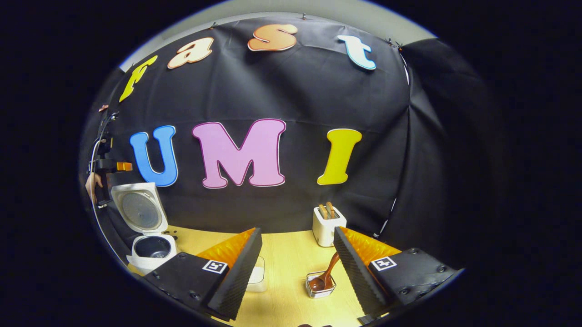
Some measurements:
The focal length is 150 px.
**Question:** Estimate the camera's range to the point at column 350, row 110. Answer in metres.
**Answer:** The camera is 0.530 metres from the point at column 350, row 110.

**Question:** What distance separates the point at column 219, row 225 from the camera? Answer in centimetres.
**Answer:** Its depth is about 63.4 centimetres.

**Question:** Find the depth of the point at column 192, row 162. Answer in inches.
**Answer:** That's 19.1 inches.

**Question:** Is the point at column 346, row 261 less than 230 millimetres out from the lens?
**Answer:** yes

